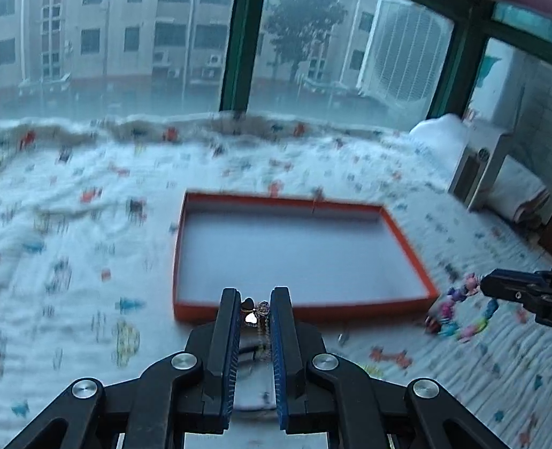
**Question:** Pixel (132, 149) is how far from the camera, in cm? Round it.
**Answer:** About 53 centimeters

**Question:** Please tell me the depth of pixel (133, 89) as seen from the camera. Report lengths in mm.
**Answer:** About 552 millimeters

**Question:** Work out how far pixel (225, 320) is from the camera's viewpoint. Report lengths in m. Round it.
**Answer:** About 0.10 meters

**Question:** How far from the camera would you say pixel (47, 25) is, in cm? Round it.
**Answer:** About 40 centimeters

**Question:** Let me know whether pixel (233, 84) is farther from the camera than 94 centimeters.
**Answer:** Nope

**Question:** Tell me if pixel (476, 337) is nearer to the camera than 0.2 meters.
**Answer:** Nope

